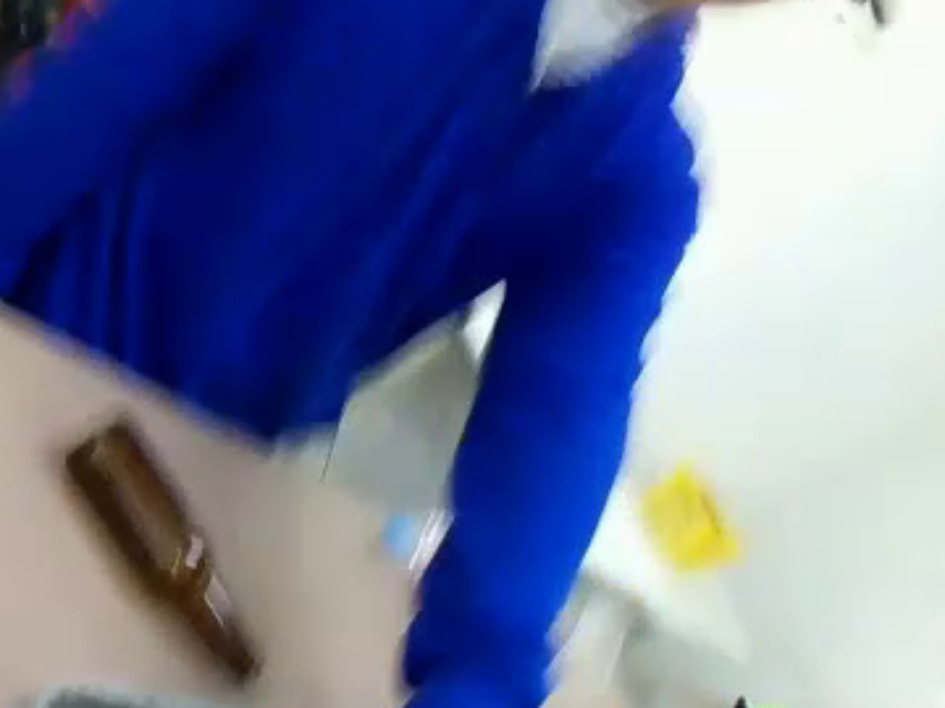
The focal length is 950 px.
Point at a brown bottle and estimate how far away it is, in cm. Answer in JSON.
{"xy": [127, 491], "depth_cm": 59.8}
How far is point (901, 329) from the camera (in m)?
2.805
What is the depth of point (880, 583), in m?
3.456
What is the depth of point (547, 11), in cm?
58.8
